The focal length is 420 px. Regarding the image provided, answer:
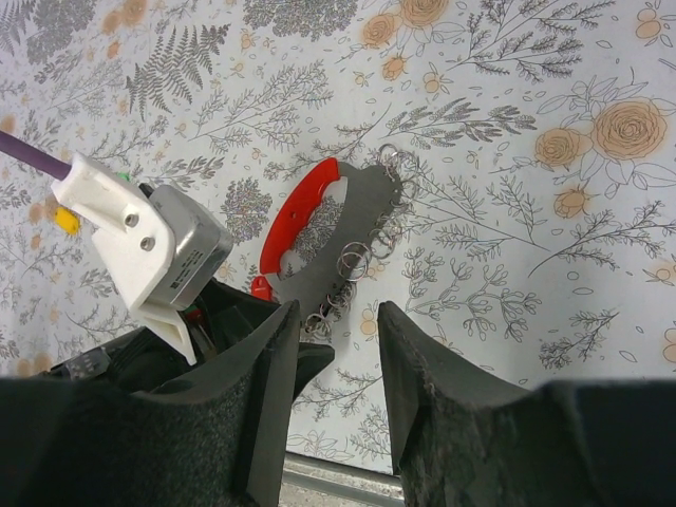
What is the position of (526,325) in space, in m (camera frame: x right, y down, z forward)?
(0.124, 0.045, 0.277)

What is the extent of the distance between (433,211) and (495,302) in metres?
0.080

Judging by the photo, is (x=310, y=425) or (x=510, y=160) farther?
(x=310, y=425)

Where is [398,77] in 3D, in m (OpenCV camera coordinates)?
(0.046, -0.146, 0.334)

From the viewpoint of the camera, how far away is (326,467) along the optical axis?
13.01 inches

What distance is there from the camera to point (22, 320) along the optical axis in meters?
0.532

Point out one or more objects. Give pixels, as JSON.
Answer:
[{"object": "keyring", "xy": [354, 261]}]

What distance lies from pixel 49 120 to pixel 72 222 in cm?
16.2

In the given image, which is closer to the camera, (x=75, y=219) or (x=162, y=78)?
(x=162, y=78)

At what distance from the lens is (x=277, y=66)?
0.389 m

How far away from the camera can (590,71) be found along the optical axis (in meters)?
0.273

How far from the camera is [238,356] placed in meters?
0.095

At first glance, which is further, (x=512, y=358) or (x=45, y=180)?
(x=45, y=180)

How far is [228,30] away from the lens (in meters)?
0.421

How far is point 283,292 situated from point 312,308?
0.103 feet

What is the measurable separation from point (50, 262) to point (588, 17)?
0.612 metres

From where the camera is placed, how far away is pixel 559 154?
0.910ft

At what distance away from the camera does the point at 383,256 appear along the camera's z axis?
323mm
